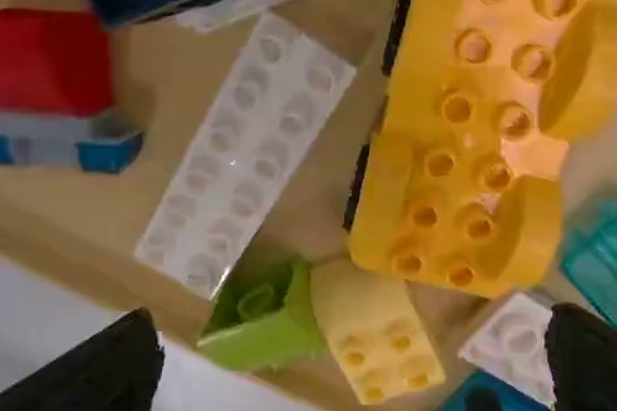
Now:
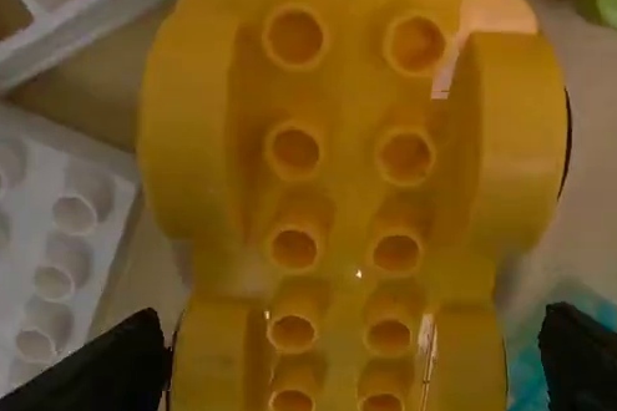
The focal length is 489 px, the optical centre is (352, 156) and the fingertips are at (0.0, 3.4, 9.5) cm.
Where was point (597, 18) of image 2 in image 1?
out of view
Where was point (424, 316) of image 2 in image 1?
[517, 175]
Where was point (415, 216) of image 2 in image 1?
[531, 105]
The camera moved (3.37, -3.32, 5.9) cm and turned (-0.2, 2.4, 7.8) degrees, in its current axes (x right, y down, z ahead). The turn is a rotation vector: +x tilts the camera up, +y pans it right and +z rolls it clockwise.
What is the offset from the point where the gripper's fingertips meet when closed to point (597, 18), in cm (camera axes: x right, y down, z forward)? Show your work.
In image 1: out of view, so can't triangulate
Depth ≈ 7.5 cm
Right of the camera = (x - centre x) · depth / focal length = (597 - 352) · 7.5 / 489 = 3.8 cm
Down from the camera = (y - centre y) · depth / focal length = (18 - 156) · 7.5 / 489 = -2.1 cm
From the fingertips = (right, down, depth) - fingertips = (3.8, -2.1, 7.5) - (0.0, 3.4, 9.5) = (3.8, -5.5, -2.0) cm
Between the fingers? no
